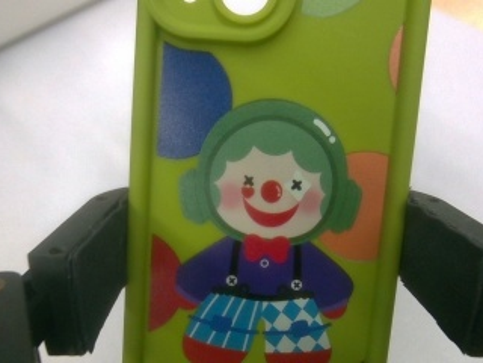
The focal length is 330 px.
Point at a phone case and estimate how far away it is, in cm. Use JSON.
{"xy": [278, 83], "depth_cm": 7.6}
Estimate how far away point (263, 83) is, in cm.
7.6
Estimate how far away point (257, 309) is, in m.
0.082
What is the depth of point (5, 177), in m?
0.200
